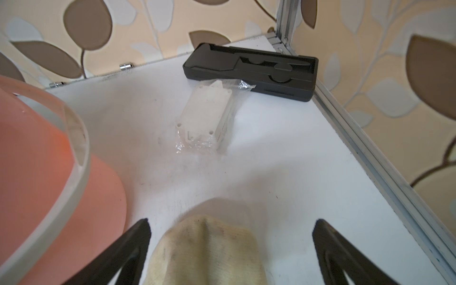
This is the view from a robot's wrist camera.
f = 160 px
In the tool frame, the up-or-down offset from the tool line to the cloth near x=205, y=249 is 7 centimetres down.
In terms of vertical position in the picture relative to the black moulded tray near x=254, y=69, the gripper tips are further down.
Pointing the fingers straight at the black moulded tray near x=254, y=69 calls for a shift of 4 centimetres to the right and 7 centimetres up.
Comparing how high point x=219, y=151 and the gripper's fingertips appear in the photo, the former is higher.
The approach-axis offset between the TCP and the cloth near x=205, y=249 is 3 centimetres.
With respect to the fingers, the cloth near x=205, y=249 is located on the left.
